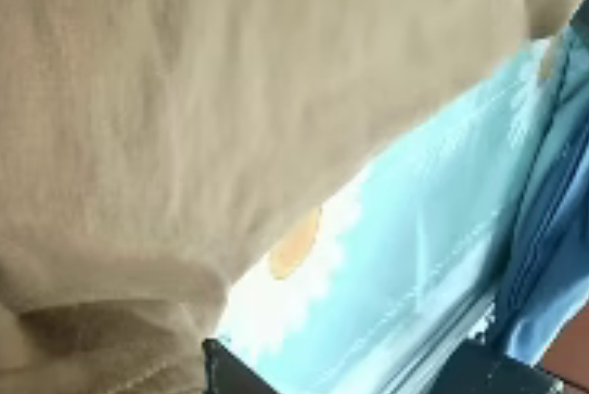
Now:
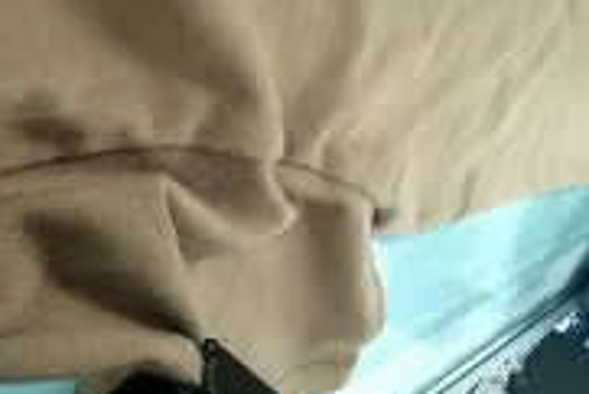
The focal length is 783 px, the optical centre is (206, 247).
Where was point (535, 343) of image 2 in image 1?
[440, 365]
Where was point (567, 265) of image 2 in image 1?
[463, 275]
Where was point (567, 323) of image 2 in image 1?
[485, 320]
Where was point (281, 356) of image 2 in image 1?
out of view
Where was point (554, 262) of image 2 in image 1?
[438, 287]
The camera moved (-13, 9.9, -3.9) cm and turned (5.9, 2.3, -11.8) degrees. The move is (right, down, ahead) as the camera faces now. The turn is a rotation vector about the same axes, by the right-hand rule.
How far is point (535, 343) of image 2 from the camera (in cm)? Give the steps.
Match in image 1: (440, 365)
Lens distortion: small
Without the rotation = (440, 365) rotated by (-5.9, -2.3, 11.8) degrees = (374, 490)
Shift in x = 374 - 535 = -161 px
Pixels from centre = 374 - 206 = 168 px
Depth = (focal length * move right - pixels from centre * move ahead) / shift = (783 * (-13) - 168 * (-3.9)) / (-161) = (-10179 - (-655.2)) / (-161) = -9523.8 / (-161) = 59.2 cm
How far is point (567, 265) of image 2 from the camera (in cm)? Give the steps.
Match in image 1: (463, 275)
Lens distortion: small
Without the rotation = (463, 275) rotated by (-5.9, -2.3, 11.8) degrees = (412, 404)
Shift in x = 412 - 567 = -155 px
Pixels from centre = 412 - 206 = 206 px
Depth = (focal length * move right - pixels from centre * move ahead) / shift = (783 * (-13) - 206 * (-3.9)) / (-155) = (-10179 - (-803.4)) / (-155) = -9375.6 / (-155) = 60.5 cm
